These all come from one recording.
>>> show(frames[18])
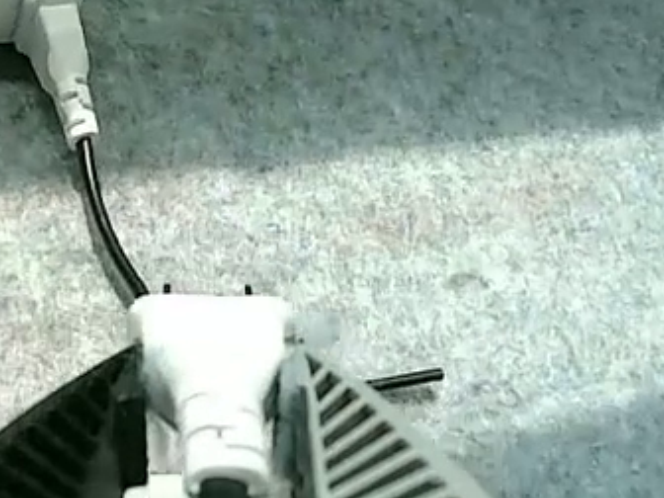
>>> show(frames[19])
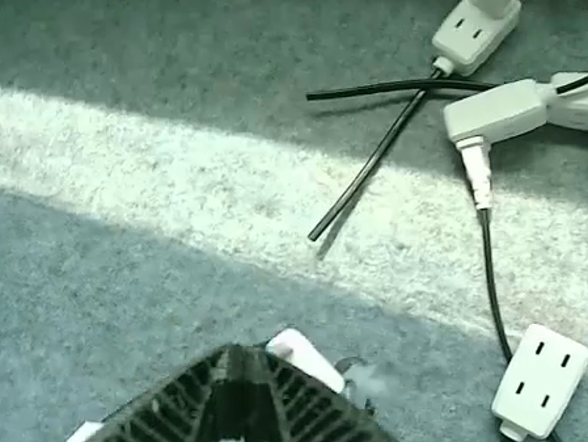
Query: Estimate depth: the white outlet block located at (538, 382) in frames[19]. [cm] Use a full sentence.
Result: Along the camera's viewing axis, the white outlet block located at (538, 382) in frames[19] is 28.3 centimetres out.
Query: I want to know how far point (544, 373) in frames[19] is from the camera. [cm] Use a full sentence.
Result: The estimated depth of point (544, 373) in frames[19] from the camera is 28.4 centimetres.
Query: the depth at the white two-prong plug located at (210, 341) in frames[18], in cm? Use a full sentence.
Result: The white two-prong plug located at (210, 341) in frames[18] sits 13.0 centimetres from the camera.
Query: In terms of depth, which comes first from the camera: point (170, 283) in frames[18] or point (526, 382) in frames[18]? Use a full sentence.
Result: Between point (170, 283) in frames[18] and point (526, 382) in frames[18], the one that comes first in depth is point (170, 283) in frames[18].
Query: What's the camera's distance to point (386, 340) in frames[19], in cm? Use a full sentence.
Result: The camera's distance to point (386, 340) in frames[19] comes out to 31.1 centimetres.
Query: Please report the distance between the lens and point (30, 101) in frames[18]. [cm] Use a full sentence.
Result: Point (30, 101) in frames[18] appears at a camera distance of 23.5 centimetres.
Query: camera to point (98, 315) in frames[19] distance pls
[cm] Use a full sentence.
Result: Measured from the camera, point (98, 315) in frames[19] is 34.5 centimetres away.
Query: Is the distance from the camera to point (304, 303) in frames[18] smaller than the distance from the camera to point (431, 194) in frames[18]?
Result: yes
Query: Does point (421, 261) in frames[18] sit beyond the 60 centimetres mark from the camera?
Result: no
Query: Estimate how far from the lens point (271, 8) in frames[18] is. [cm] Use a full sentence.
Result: Point (271, 8) in frames[18] sits 29.8 centimetres from the camera.
